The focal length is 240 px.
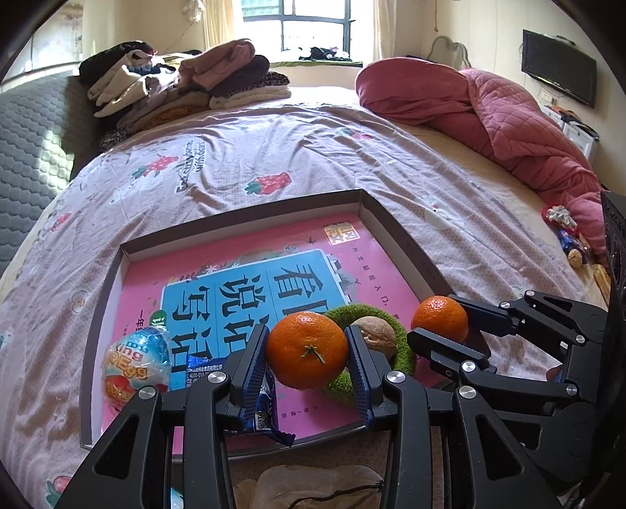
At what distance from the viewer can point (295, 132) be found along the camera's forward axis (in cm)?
48.1

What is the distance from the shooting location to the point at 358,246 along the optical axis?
0.798 ft

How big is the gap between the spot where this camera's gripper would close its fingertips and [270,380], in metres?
0.045

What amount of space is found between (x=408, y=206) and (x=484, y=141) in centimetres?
48.0

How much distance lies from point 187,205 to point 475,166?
23.89 inches

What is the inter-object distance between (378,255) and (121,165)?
65.6cm

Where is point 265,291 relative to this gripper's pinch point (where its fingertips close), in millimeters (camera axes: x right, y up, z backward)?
(-38, 15, -78)

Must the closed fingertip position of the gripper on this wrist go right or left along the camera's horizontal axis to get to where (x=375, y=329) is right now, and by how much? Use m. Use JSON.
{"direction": "right", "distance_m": 0.042}

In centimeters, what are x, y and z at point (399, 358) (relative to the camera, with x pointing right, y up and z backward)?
(5.8, -5.8, -14.1)

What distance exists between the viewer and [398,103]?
58.9 centimetres

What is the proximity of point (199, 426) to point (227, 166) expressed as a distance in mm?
417

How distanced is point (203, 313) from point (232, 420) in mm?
146

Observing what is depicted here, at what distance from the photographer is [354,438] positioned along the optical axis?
0.413 feet

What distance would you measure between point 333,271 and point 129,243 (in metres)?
0.237

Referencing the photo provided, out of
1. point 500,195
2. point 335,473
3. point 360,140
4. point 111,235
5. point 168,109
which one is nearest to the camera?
point 335,473

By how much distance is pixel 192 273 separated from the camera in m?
0.227

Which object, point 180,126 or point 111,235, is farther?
point 180,126

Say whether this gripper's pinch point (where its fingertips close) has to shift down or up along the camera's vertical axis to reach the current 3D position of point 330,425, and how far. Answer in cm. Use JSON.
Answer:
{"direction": "down", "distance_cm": 6.5}

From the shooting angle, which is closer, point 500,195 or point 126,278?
point 126,278

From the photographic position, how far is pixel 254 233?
0.263m

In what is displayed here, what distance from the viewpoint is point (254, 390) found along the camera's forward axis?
0.082 metres

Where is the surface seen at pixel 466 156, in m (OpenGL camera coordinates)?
(0.400, 0.286, -0.474)

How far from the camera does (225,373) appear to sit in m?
0.079

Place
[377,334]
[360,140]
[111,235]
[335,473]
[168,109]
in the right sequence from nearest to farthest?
[335,473]
[377,334]
[111,235]
[360,140]
[168,109]

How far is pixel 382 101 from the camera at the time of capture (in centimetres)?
61.1

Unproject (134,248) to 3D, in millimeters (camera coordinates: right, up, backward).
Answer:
(-207, 24, -231)

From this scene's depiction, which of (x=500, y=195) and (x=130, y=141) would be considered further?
(x=130, y=141)
